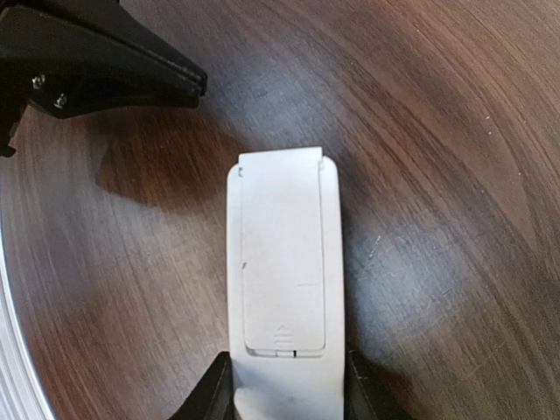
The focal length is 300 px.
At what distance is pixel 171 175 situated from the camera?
4.86 inches

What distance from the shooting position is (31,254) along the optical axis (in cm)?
13.8

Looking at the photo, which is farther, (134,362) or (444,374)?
(134,362)

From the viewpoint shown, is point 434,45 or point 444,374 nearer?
point 444,374

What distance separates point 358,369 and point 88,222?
13.9cm

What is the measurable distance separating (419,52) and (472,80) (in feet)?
0.089

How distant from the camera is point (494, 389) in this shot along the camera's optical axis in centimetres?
8.0

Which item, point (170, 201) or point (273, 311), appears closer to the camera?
point (273, 311)

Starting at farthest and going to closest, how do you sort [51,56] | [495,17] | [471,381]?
[495,17], [471,381], [51,56]

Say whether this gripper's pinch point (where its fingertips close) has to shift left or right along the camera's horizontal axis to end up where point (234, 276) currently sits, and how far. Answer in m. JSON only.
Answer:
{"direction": "left", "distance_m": 0.017}

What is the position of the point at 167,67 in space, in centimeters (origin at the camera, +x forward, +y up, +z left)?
(8.4, 4.6, 3.8)

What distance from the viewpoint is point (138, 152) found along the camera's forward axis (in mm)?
130

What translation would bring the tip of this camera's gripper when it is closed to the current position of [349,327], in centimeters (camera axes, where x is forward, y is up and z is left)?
(0.5, 1.2, -2.1)

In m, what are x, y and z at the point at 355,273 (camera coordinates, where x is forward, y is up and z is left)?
(0.101, -0.023, -0.025)

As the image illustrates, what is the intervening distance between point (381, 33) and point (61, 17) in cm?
13.0

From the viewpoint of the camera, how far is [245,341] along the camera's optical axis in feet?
0.272

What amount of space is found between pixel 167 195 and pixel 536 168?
0.522ft

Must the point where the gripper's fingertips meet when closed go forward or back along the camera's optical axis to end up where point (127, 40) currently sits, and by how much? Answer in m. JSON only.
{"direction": "back", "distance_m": 0.018}

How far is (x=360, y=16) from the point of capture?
12.1cm

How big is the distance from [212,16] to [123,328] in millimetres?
169

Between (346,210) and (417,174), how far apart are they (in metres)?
0.030

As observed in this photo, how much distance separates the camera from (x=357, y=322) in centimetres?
9.7

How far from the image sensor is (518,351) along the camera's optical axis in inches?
3.17

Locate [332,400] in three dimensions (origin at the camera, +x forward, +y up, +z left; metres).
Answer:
(0.075, -0.057, -0.014)

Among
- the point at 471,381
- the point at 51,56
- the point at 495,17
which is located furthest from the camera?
the point at 495,17

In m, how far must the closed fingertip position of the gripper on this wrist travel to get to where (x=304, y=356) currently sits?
0.017

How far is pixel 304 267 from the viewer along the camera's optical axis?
0.085 m
